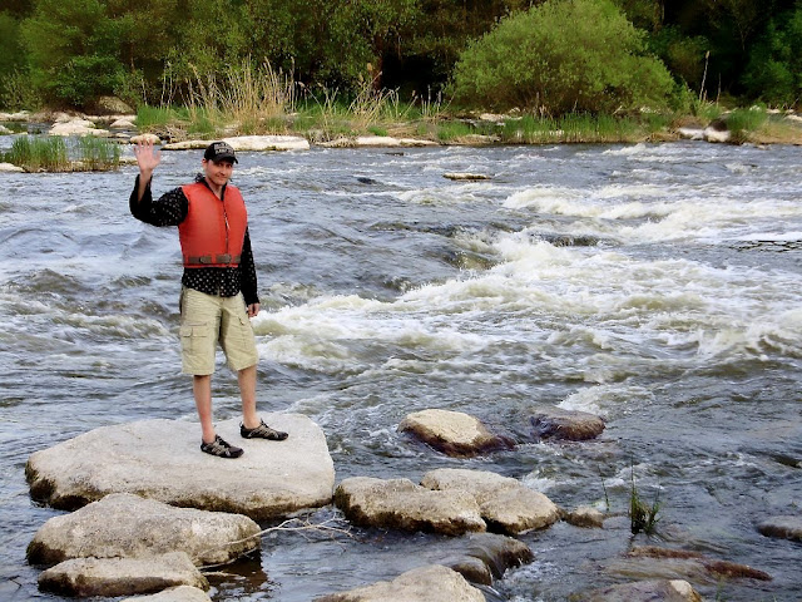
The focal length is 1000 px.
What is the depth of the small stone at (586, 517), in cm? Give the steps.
Opposite edges: (564, 517), (604, 517)
Physical size ≈ 19.6 cm
Size in the image = 604 - 564 = 40 px
Depth = focal length * physical size / size in the image = 1000 * 19.6 / 40 = 490.0 cm
